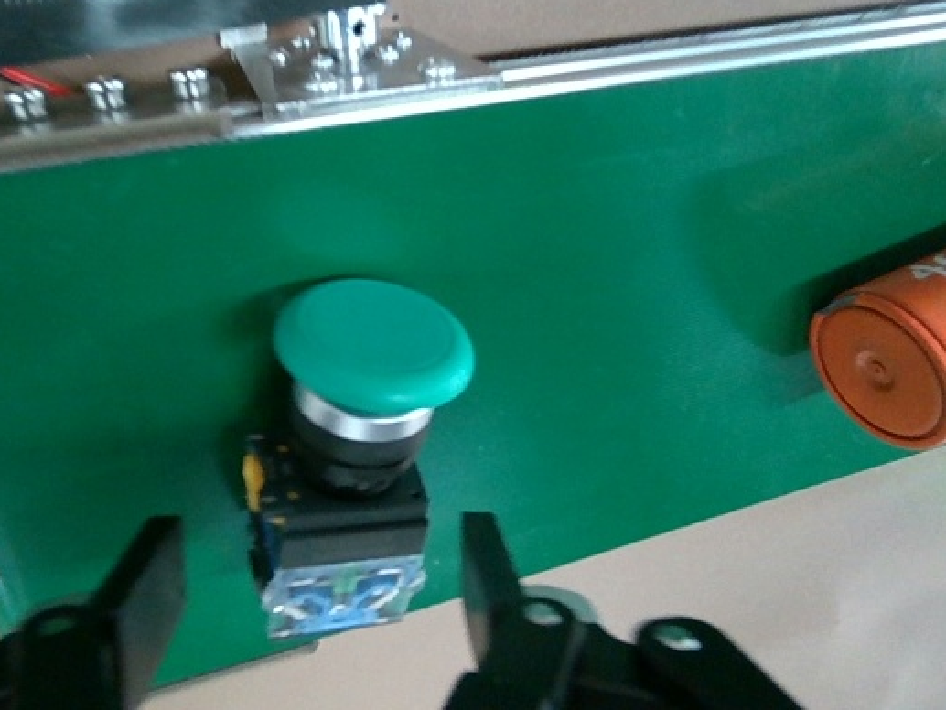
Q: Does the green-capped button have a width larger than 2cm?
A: Yes
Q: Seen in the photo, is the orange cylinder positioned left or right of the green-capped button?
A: Right
